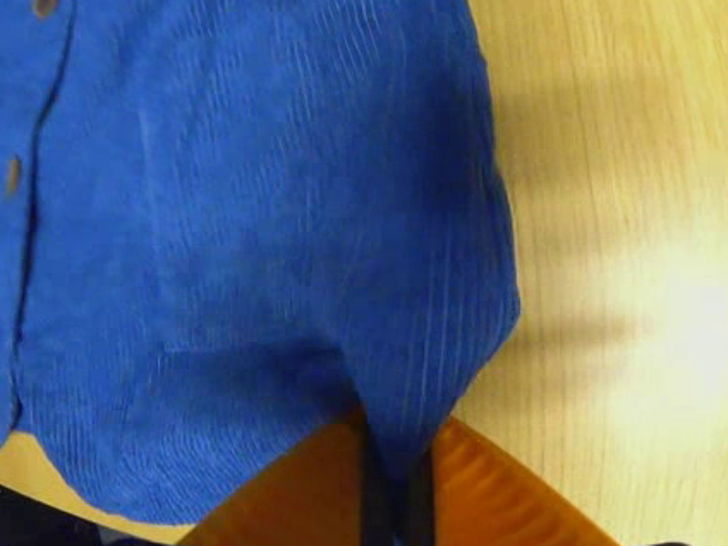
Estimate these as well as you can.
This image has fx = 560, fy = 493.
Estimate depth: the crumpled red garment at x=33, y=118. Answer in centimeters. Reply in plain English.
I can't spot any crumpled red garment.
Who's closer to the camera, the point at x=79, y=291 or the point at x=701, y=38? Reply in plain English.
the point at x=701, y=38
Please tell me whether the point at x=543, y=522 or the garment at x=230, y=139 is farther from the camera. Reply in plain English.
The garment at x=230, y=139 sits farther back.
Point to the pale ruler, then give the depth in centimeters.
I can't answer that: there isn't a pale ruler in the photo.
